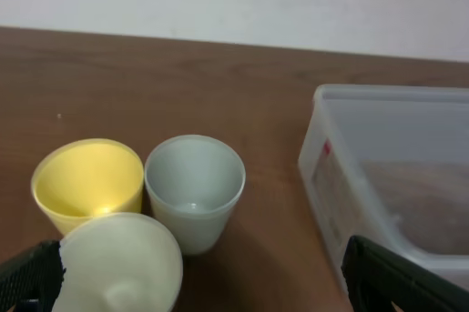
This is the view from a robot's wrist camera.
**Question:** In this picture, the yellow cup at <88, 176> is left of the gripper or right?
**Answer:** left

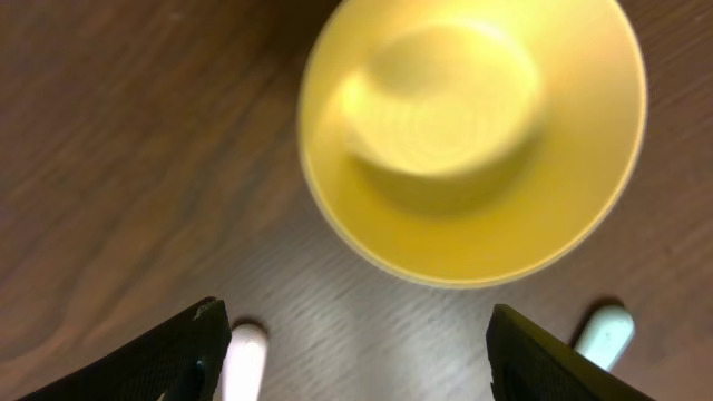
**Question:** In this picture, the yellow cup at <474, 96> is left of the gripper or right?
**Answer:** right

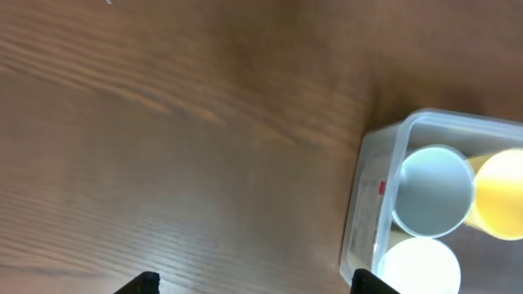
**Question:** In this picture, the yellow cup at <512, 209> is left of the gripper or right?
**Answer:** right

